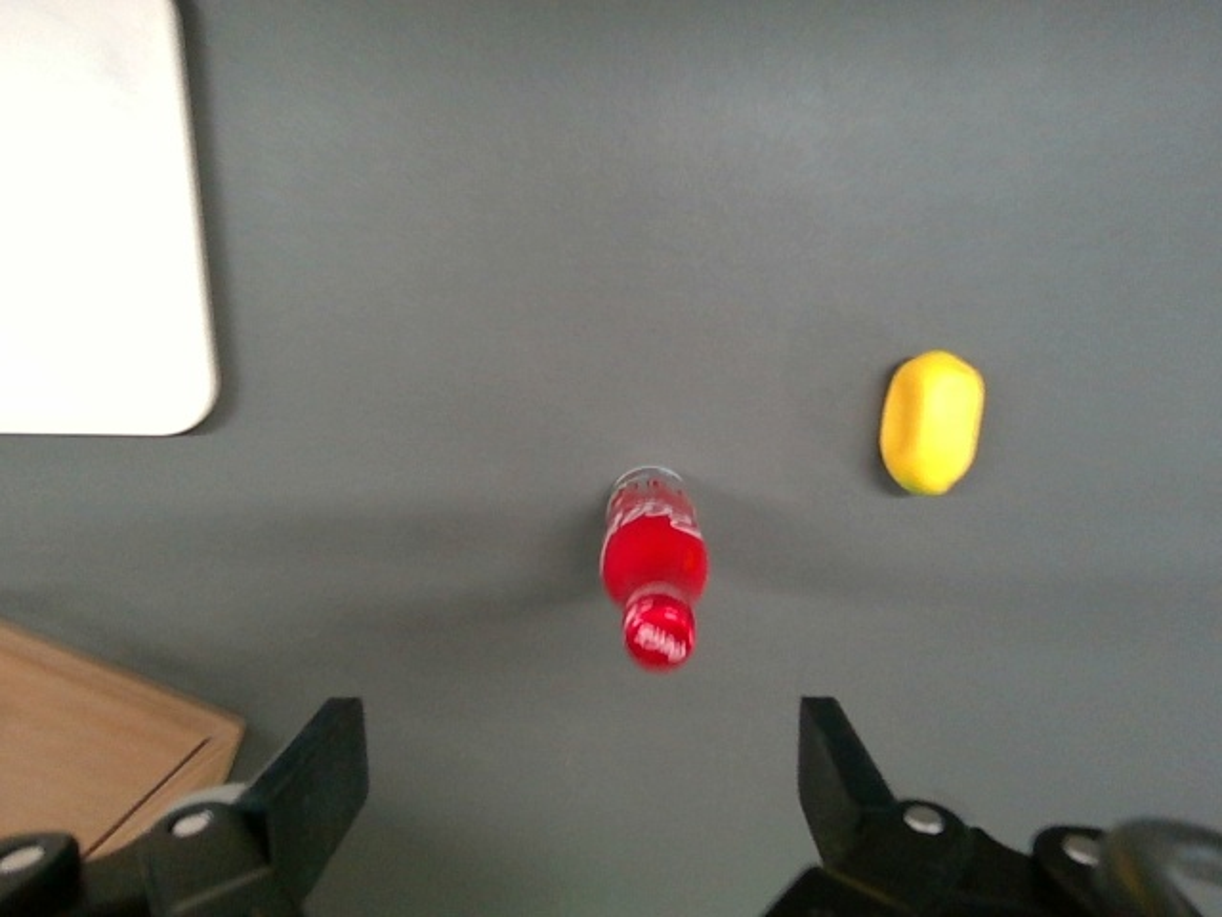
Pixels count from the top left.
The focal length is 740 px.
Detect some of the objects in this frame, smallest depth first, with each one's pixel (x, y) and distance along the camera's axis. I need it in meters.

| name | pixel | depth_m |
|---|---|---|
| red soda bottle | [653, 564] | 0.304 |
| yellow lemon | [932, 411] | 0.405 |
| brown wooden box | [94, 751] | 0.407 |
| white rectangular board | [105, 319] | 0.430 |

